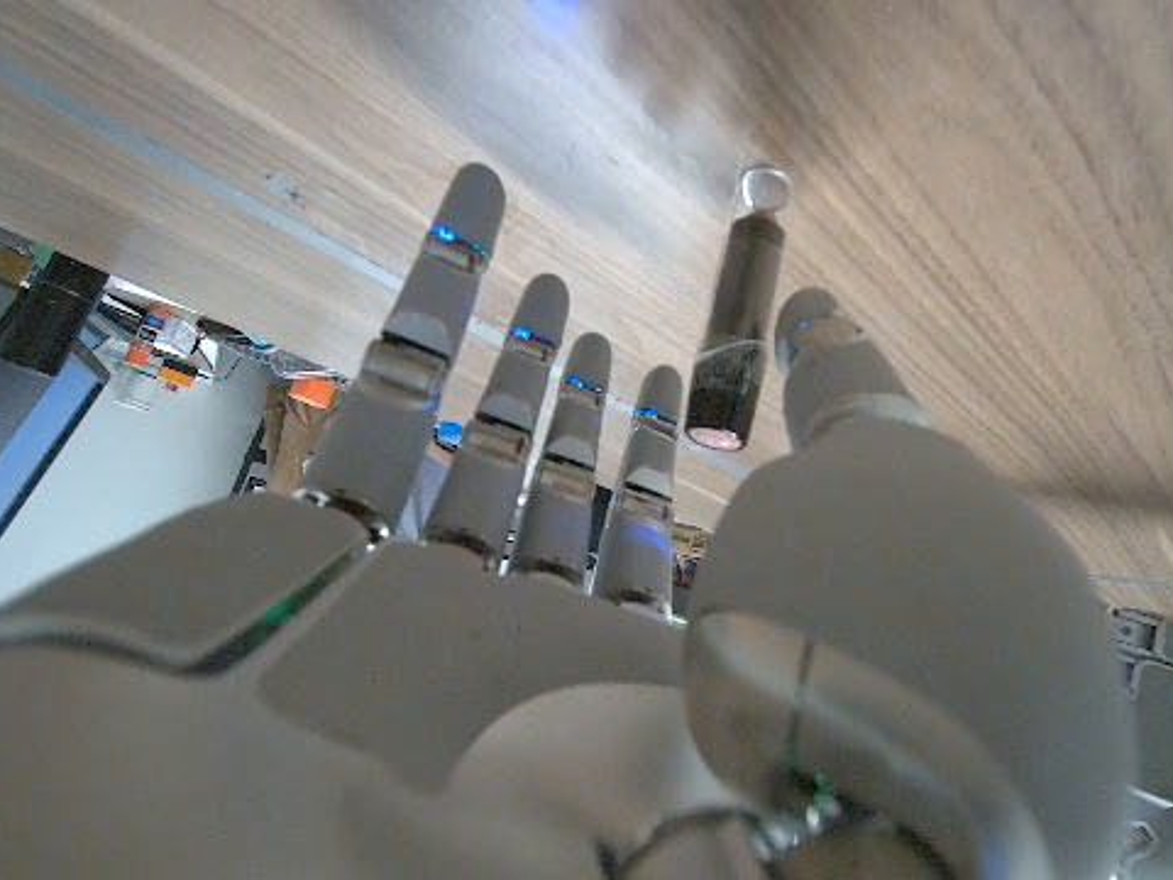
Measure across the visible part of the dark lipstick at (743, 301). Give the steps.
Real size ≈ 8.0 cm
Edges: (711, 449), (773, 170)
Size in pixels = √((773 - 711)² + (449 - 170)²) = 286 px
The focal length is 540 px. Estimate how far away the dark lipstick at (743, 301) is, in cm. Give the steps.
Distance = focal length · real size / size in pixels = 540 · 8.0 / 286 = 15.1 cm
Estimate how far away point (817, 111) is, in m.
0.136
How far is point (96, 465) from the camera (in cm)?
171.0
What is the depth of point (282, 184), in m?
0.234
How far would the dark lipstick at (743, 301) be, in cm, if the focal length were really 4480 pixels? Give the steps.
Distance = focal length · real size / size in pixels = 4480 · 8.0 / 286 = 125.3 cm
